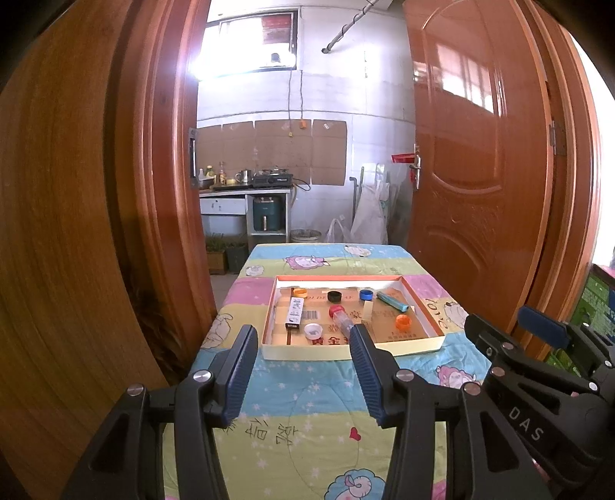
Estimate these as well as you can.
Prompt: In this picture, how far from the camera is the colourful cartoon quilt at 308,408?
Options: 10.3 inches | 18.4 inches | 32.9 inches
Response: 10.3 inches

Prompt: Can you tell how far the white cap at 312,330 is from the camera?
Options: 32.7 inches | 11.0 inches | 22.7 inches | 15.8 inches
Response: 15.8 inches

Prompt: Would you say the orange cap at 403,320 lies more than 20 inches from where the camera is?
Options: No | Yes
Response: No

